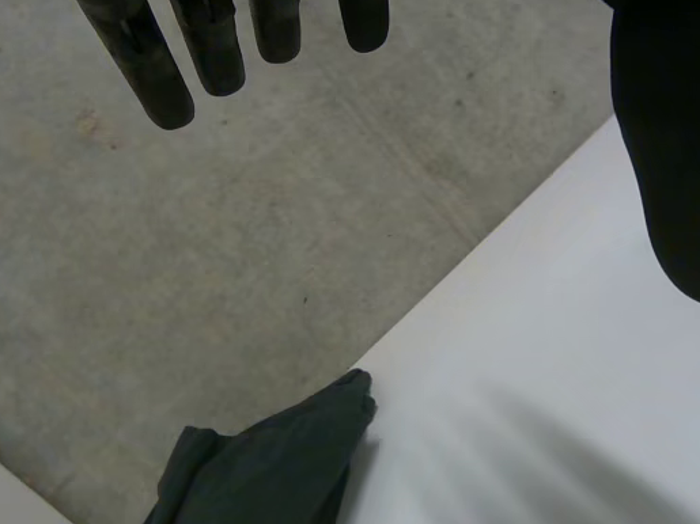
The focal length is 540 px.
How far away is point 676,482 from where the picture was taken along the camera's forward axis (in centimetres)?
22.7

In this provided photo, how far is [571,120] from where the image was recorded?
68.8 centimetres

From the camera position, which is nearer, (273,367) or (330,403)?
(330,403)

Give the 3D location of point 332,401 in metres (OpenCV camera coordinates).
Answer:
(-0.016, 0.130, 0.503)

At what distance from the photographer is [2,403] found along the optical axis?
0.607 metres

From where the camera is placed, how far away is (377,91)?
64.4cm

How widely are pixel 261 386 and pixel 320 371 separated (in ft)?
0.235

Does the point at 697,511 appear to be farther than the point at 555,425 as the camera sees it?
No

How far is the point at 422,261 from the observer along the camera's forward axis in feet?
2.202

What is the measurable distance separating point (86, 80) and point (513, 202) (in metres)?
0.523

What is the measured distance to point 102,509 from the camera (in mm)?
634

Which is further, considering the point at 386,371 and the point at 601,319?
the point at 386,371

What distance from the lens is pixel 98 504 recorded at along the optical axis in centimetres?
63.3

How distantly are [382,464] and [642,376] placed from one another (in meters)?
0.210

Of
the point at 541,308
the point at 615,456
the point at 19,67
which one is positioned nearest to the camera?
the point at 615,456

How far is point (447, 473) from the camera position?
0.350 meters

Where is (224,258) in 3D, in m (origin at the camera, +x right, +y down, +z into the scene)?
(-0.145, -0.004, 0.632)

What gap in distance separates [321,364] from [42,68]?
1.487 feet

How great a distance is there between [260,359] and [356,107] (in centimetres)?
32.4

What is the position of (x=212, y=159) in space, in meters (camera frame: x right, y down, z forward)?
(-0.157, -0.118, 0.620)

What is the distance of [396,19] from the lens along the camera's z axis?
63.9 cm

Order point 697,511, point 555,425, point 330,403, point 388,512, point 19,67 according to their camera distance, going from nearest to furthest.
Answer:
point 697,511 → point 555,425 → point 388,512 → point 330,403 → point 19,67

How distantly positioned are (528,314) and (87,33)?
21.41 inches
